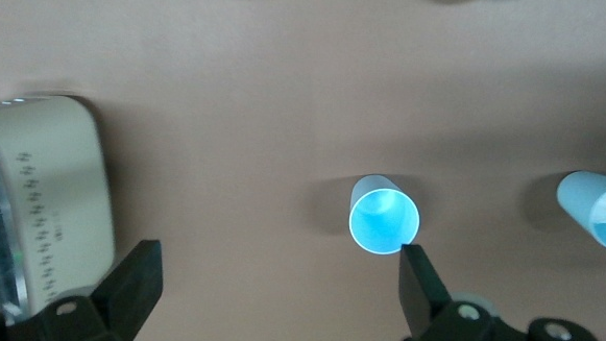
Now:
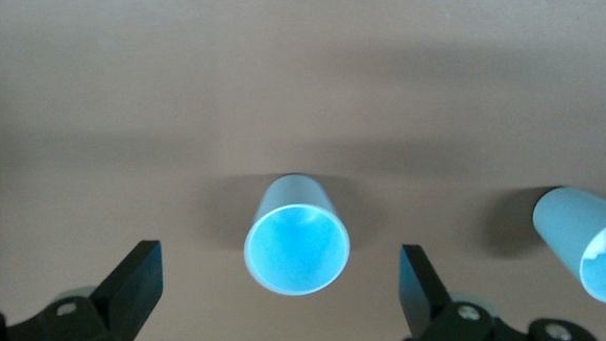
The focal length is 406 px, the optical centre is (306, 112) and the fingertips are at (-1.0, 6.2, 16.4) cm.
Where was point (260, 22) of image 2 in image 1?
[341, 69]
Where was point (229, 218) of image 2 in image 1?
[328, 210]
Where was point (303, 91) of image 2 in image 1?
[375, 113]
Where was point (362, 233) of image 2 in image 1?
[426, 216]
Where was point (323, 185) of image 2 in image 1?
[396, 181]
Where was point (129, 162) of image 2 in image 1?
[255, 174]
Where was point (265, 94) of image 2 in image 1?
[348, 118]
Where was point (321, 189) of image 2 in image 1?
[394, 184]
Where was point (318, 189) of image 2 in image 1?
[392, 184]
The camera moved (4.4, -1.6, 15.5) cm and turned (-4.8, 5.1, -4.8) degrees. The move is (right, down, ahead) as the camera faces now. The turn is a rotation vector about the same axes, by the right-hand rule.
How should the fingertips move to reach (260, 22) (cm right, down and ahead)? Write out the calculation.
In image 1: (341, 69)
Lens distortion: small
Without the rotation = (341, 69) rotated by (4.8, -5.1, 4.8) degrees = (310, 36)
Disparity in x = 310 − 260 = 50 px
Pixels from centre = 310 − 306 = 4 px
Depth = (focal length × move right − pixels from centre × move ahead) ÷ disparity = (406 × 4.4 − 4 × 15.5) ÷ 50 = (1786.4 − 62) ÷ 50 = 1724.4 ÷ 50 = 34.5 cm
Right of the camera = (x − centre x) × depth ÷ focal length = (260 − 306) × 34.5 ÷ 406 = -3.9 cm
Down from the camera = (y − centre y) × depth ÷ focal length = (22 − 112) × 34.5 ÷ 406 = -7.6 cm
From the fingertips = (right, down, depth) − fingertips = (-3.9, -7.6, 34.5) − (-1.0, 6.2, 16.4) = (-2.9, -13.8, 18.1) cm
Between the fingers? no
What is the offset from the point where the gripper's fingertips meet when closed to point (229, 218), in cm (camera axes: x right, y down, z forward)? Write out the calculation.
In image 1: (328, 210)
Lens distortion: small
Without the rotation = (328, 210) rotated by (4.8, -5.1, 4.8) degrees = (285, 175)
Disparity in x = 285 − 229 = 56 px
Pixels from centre = 285 − 306 = -21 px
Depth = (focal length × move right − pixels from centre × move ahead) ÷ disparity = (406 × 4.4 − (-21) × 15.5) ÷ 56 = (1786.4 − (-325.5)) ÷ 56 = 2111.9 ÷ 56 = 37.7 cm
Right of the camera = (x − centre x) × depth ÷ focal length = (229 − 306) × 37.7 ÷ 406 = -7.2 cm
Down from the camera = (y − centre y) × depth ÷ focal length = (218 − 112) × 37.7 ÷ 406 = 9.8 cm
From the fingertips = (right, down, depth) − fingertips = (-7.2, 9.8, 37.7) − (-1.0, 6.2, 16.4) = (-6.2, 3.6, 21.3) cm
Between the fingers? no
